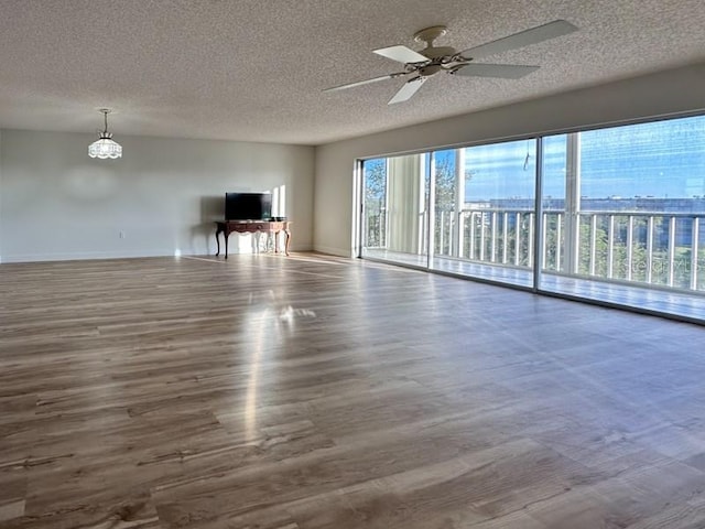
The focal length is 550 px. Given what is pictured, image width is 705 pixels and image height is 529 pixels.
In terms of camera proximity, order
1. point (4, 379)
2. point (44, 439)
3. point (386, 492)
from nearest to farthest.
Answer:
point (386, 492) < point (44, 439) < point (4, 379)

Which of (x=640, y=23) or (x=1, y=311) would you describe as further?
(x=1, y=311)

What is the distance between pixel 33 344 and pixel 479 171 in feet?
21.8

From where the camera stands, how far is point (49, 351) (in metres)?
3.75

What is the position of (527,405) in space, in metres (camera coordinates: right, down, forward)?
(0.91, 0.73, 2.85)

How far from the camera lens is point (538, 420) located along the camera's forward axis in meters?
2.64

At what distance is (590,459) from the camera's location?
225cm

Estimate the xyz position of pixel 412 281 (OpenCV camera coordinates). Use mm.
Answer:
(801, 228, 7289)

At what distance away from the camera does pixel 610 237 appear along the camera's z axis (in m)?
7.08

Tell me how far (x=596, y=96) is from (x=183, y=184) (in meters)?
7.30

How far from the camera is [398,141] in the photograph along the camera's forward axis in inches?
342

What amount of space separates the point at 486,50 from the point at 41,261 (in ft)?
27.7

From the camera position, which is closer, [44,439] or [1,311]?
[44,439]

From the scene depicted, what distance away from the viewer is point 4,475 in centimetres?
206

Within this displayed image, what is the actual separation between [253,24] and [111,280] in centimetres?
458

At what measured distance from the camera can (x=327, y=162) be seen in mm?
10836

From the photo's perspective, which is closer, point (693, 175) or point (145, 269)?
point (693, 175)

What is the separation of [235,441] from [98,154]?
20.4ft

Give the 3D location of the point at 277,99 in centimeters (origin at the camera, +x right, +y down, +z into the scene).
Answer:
(-86, -188, 622)

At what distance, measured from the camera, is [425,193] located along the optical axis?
870 centimetres

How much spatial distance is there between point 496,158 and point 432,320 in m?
3.97

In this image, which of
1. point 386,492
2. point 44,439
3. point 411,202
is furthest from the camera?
point 411,202

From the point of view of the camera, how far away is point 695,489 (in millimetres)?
2004
